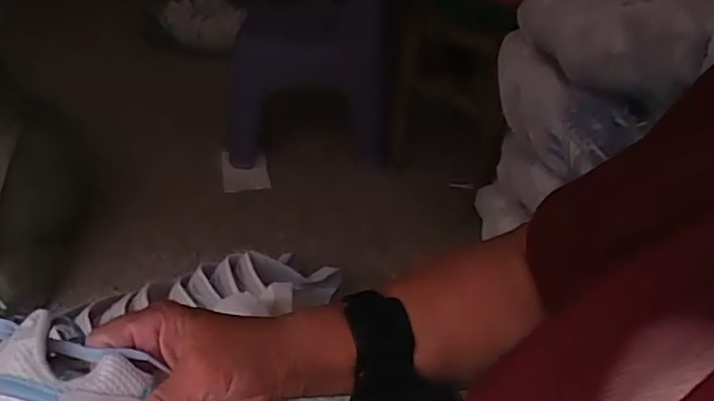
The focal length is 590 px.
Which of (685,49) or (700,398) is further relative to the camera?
(685,49)

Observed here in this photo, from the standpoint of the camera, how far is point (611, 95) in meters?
0.941

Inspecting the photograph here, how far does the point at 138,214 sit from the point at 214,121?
38.6 centimetres

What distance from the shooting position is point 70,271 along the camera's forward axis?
3.535ft

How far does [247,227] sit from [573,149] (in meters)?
0.665

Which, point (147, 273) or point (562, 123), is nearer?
point (562, 123)

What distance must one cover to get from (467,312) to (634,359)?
0.137 meters

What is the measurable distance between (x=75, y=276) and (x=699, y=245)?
1.093m

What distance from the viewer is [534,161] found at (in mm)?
1044

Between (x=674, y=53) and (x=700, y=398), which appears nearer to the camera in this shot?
(x=700, y=398)

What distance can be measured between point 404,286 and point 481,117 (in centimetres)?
91.8

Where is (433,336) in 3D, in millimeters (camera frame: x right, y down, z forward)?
(43, 82, 372)

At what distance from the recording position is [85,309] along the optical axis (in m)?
0.870

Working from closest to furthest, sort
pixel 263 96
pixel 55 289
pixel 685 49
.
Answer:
pixel 685 49 → pixel 55 289 → pixel 263 96

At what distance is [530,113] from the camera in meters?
0.978

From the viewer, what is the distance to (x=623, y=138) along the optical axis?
3.092 ft

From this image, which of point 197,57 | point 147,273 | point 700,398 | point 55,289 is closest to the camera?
point 700,398

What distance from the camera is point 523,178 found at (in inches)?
42.69

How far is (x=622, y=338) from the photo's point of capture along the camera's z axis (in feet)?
0.821

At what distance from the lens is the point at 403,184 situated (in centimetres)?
134.7

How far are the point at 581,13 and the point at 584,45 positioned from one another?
46 mm

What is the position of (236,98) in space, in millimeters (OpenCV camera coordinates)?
(-299, -251, 1411)

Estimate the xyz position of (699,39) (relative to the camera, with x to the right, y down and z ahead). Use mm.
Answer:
(406, -198, 798)
